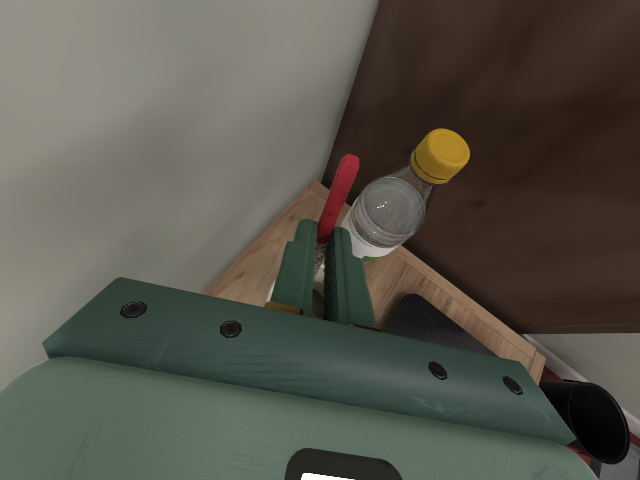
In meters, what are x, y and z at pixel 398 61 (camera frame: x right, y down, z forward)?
(0.070, -0.158, 0.225)

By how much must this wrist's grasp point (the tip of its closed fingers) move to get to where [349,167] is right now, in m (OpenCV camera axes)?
(0.012, -0.029, -0.045)

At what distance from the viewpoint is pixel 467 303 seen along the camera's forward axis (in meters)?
0.364

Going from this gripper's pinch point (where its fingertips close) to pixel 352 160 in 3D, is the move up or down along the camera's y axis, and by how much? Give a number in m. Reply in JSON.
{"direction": "up", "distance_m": 0.032}

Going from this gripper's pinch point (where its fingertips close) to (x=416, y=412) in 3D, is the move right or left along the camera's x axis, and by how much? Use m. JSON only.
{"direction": "right", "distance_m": 0.019}

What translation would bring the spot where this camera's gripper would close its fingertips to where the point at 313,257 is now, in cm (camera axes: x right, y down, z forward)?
(-0.4, 0.9, -3.9)

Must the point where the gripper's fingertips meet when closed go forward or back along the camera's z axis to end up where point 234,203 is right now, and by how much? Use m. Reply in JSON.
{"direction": "forward", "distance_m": 0.075}

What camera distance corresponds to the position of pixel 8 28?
0.209 feet

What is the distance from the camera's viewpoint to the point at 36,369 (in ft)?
0.134

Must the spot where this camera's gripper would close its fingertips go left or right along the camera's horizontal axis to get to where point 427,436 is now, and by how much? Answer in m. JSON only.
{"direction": "right", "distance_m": 0.019}

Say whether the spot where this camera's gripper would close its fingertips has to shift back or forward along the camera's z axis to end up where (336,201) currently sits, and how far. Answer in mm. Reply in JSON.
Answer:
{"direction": "back", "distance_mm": 28}

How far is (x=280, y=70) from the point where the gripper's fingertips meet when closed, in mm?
109

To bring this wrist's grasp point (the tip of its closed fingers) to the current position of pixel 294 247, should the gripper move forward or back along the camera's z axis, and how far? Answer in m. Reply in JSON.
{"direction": "back", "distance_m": 0.037}

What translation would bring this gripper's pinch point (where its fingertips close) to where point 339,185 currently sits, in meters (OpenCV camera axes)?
(0.008, -0.023, -0.037)

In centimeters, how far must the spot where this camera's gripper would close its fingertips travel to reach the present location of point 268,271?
19.4

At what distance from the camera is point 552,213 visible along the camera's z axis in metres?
0.239

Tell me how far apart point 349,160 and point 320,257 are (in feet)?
0.260

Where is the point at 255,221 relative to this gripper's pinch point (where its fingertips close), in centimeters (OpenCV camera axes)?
(-7.8, -2.1, 15.0)
